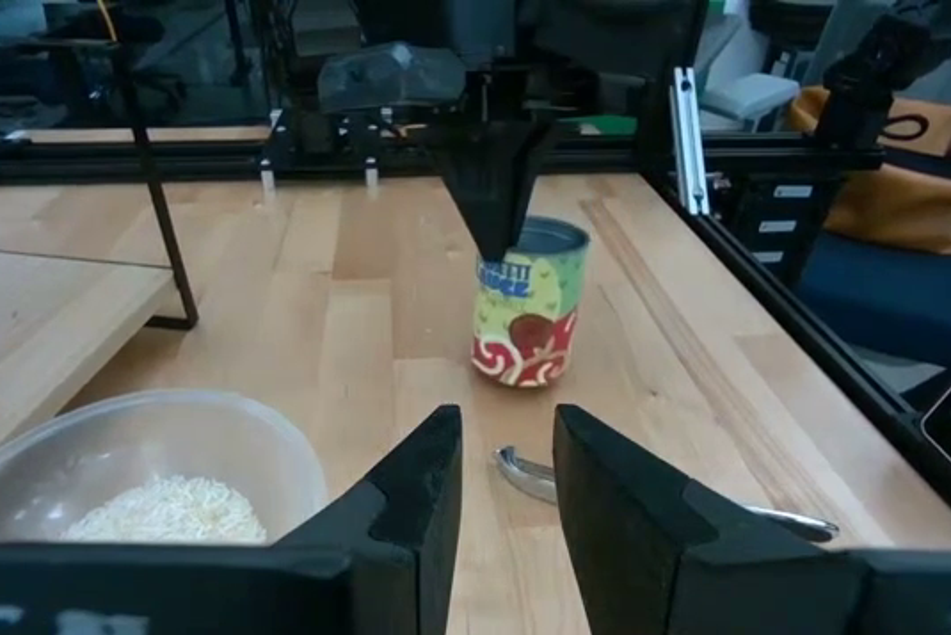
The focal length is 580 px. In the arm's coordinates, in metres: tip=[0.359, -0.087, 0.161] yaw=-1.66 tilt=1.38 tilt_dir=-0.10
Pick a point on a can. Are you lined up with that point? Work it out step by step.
Can: at (528, 297)
Spot straight below the gripper: below the image
Error right in the image: about 0.033 m
Error up in the image: about 0.188 m
Image right, in the arm's axes = (cos(yaw), sin(yaw)) = (cos(-1.66), sin(-1.66)) = (-0.089, -0.996)
Image up, in the arm's axes = (-sin(yaw), cos(yaw)) = (0.996, -0.089)
Move = error right * image right + error up * image up = 0.033 * (-0.089, -0.996) + 0.188 * (0.996, -0.089) = (0.184, -0.050) m
Goal = tip + move = (0.359, -0.087) + (0.184, -0.050) = (0.543, -0.137) m
Length of the move = sqrt(0.184^2 + (-0.050)^2) = 0.191 m
Lined up (within 0.02 m)? 0.191 >= 0.02, so no
